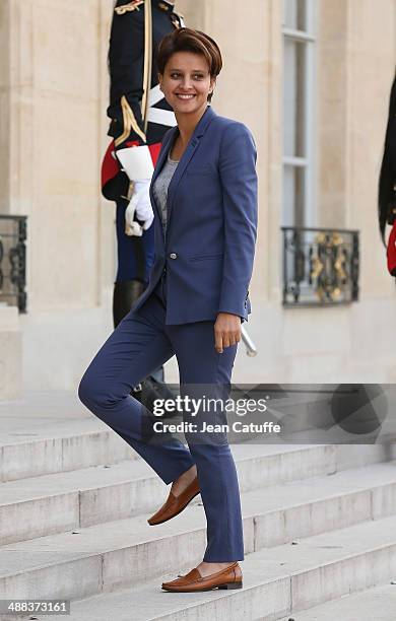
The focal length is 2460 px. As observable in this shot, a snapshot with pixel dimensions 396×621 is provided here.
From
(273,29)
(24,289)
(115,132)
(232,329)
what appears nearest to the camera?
(232,329)

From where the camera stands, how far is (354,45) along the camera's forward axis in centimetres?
2162

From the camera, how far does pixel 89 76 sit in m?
16.3

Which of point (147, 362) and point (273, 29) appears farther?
point (273, 29)

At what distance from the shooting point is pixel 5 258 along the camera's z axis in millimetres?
15253

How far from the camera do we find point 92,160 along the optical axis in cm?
1638

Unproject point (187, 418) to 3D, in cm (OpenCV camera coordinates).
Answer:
(-3, 34, 770)

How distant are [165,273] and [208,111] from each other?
535mm

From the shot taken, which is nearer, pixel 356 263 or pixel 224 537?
pixel 224 537

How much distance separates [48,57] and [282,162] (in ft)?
18.8

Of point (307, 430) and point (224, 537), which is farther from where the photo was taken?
point (307, 430)

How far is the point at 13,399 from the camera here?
1345 cm

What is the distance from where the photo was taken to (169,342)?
7.89m

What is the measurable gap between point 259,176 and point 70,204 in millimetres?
3597

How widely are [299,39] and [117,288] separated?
1055 centimetres

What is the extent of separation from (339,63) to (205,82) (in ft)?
45.6

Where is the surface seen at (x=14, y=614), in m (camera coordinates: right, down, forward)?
(-0.57, 0.94, 7.64)

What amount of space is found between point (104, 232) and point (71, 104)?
1.06 meters

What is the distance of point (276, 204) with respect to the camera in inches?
788

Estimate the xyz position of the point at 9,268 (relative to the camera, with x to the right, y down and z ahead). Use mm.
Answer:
(-1167, -261, 15265)

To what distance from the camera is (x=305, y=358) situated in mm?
20457

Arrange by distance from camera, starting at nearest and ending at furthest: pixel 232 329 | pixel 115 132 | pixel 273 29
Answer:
pixel 232 329 < pixel 115 132 < pixel 273 29

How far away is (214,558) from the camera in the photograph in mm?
7880
